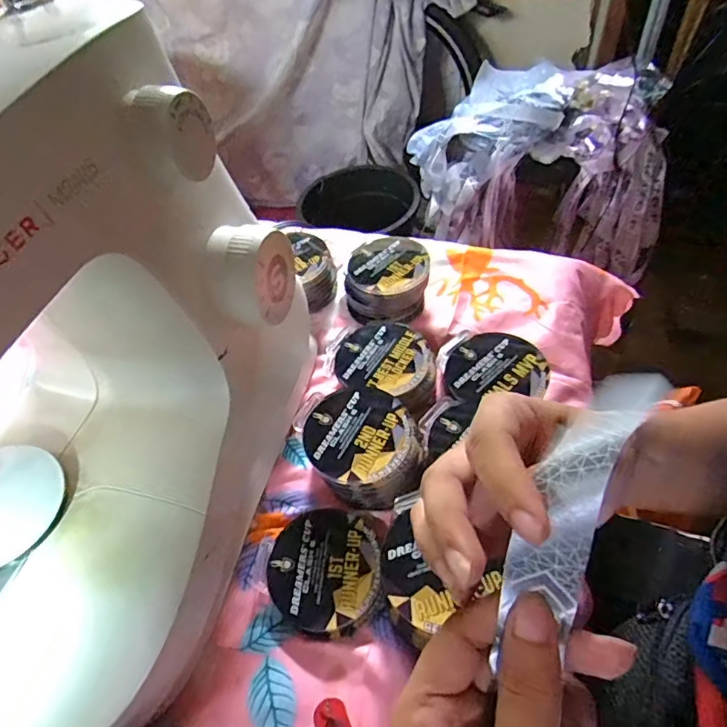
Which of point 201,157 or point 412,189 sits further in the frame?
point 412,189

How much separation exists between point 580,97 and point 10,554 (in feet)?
3.664

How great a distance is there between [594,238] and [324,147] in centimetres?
87.3

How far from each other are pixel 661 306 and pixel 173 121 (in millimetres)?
1186

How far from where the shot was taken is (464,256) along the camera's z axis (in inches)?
20.03

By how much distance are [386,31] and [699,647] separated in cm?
142.0

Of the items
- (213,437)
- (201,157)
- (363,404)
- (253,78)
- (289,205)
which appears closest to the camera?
(201,157)

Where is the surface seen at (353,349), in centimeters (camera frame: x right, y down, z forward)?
(-0.8, -1.2, 41.5)

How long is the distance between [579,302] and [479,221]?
643 mm

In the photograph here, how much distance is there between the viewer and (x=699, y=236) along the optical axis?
102.2cm

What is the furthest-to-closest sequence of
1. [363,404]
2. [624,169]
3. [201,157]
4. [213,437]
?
[624,169] → [363,404] → [213,437] → [201,157]

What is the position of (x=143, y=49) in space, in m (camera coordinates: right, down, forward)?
(-0.119, -0.170, 0.276)

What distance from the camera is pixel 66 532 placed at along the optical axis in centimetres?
28.6

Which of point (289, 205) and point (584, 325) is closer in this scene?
point (584, 325)

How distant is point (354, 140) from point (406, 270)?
3.790ft

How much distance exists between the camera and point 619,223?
98.3 cm

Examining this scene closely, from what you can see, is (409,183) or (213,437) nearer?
(213,437)

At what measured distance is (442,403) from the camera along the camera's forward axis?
0.360 metres

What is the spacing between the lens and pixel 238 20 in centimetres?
131.1

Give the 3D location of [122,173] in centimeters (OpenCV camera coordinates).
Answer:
(-11.9, -9.4, 25.2)

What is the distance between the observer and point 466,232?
1.070 meters

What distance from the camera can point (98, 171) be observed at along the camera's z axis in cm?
24.1

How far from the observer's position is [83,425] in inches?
13.09
